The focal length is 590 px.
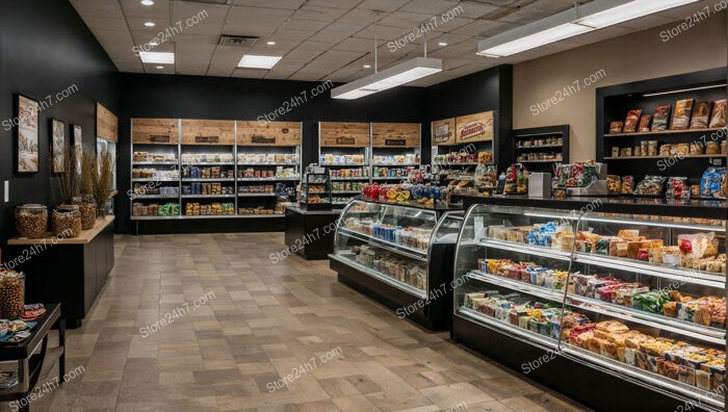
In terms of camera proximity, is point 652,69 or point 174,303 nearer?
point 174,303

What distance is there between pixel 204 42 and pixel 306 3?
2879 millimetres

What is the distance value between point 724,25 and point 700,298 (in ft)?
16.1

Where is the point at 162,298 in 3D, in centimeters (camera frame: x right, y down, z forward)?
(-226, 103, 668)

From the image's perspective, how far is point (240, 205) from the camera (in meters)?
13.4

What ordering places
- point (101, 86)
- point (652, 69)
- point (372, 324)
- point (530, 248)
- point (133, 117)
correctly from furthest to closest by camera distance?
1. point (133, 117)
2. point (101, 86)
3. point (652, 69)
4. point (372, 324)
5. point (530, 248)

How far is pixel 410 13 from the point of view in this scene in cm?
743

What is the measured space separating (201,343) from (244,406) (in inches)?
58.4

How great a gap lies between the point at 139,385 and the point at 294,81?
1022 centimetres

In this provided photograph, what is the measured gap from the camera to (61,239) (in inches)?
207

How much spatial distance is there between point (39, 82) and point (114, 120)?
5936mm

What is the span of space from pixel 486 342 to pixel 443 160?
858 cm

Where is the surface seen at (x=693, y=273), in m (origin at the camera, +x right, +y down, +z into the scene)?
(1.83, 0.37, 3.31)

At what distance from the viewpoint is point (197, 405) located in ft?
11.9

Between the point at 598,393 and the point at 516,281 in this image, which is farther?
the point at 516,281

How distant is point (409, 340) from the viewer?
508cm

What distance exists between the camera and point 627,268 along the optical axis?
3.65m

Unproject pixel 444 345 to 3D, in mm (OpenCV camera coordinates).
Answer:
(667, 1158, 4918)

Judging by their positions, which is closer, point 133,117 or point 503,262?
point 503,262

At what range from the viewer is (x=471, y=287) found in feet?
16.3

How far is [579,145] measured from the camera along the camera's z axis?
917cm

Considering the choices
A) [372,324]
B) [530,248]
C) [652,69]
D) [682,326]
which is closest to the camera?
[682,326]

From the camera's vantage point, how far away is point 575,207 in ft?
12.6
